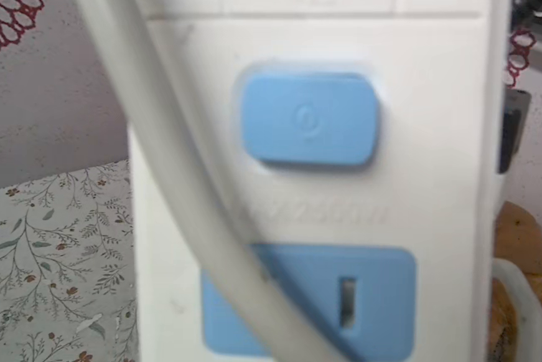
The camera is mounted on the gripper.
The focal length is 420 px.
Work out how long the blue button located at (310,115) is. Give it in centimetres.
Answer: close to 1.9 cm
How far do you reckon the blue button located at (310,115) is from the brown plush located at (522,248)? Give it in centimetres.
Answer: Best guess: 55.5 cm.
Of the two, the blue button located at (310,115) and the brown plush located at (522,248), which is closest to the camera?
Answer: The blue button, by the look of it.
